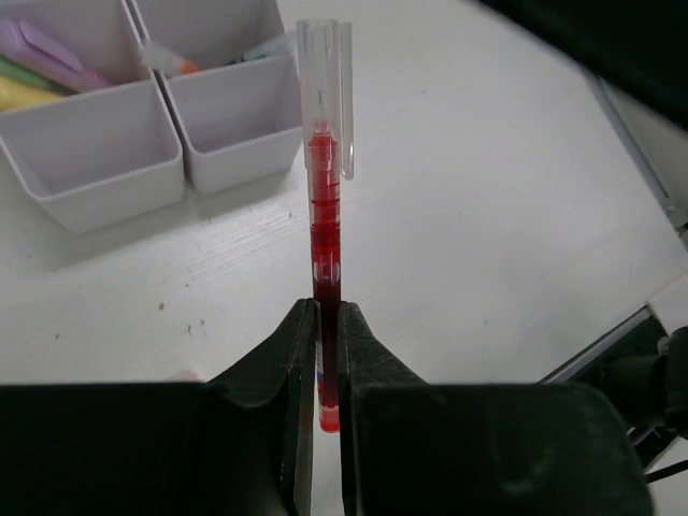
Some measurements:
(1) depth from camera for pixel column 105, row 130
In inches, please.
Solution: Roughly 11 inches.
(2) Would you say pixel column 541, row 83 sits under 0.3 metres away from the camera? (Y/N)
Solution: N
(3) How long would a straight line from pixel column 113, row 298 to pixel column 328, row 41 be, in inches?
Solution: It's about 11 inches.
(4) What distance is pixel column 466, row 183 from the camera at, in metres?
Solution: 0.44 metres, roughly.
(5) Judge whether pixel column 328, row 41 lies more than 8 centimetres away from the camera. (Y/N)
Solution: Y
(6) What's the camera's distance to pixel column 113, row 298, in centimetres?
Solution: It's 31 centimetres away.
